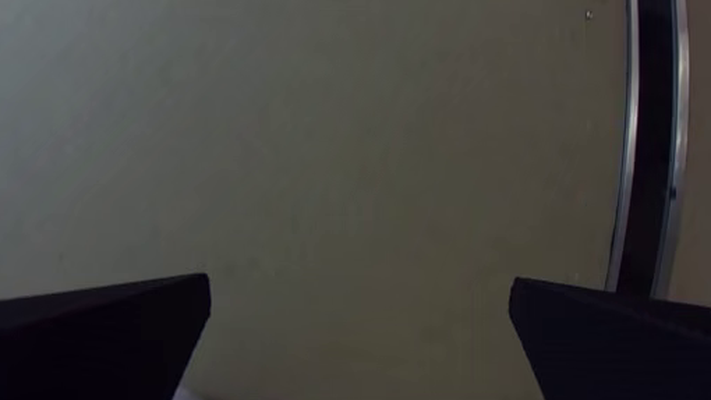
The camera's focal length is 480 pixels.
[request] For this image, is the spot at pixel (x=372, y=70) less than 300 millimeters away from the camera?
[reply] No
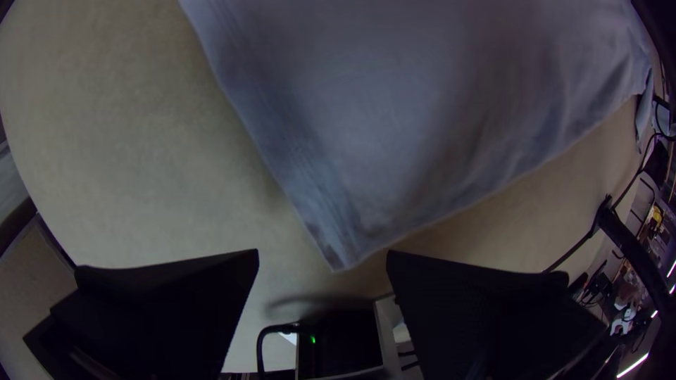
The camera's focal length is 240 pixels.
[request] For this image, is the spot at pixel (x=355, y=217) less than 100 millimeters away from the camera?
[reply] No
